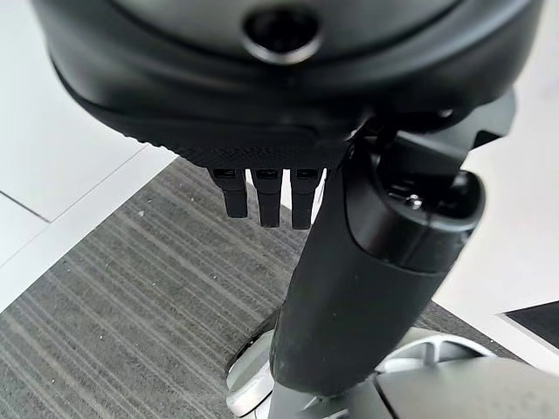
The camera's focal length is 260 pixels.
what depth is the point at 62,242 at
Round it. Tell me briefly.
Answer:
Close to 59 cm.
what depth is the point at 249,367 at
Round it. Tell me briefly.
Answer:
Close to 52 cm.
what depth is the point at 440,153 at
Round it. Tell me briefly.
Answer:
Close to 6 cm.
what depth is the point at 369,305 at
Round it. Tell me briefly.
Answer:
Close to 7 cm.
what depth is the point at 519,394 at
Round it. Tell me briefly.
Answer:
Close to 11 cm.
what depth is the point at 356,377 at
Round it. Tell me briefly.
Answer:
Close to 10 cm.
